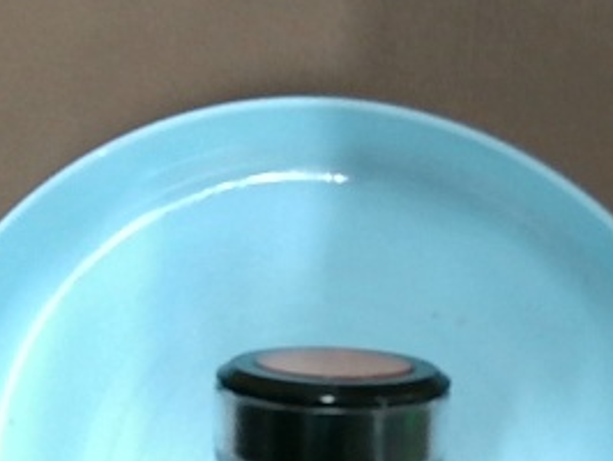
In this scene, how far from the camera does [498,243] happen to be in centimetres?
18.8

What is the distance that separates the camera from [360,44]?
7.90 inches

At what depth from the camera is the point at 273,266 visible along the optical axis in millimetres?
196

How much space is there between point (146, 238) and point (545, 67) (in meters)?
0.094

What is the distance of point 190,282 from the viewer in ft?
0.652

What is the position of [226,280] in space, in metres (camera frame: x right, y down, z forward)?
(-0.017, 0.011, 0.198)

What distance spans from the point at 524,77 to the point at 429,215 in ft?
0.123

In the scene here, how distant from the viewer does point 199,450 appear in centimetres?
20.1

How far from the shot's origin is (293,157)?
0.191 m

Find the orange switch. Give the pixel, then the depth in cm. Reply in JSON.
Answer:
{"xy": [328, 446], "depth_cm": 11.8}

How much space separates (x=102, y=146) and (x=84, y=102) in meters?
0.023

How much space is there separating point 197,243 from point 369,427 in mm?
88

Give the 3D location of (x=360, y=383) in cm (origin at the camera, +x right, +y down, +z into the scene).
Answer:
(0.8, 2.1, 12.3)

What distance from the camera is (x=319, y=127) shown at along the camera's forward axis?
0.188 meters

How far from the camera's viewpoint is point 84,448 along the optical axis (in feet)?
0.668
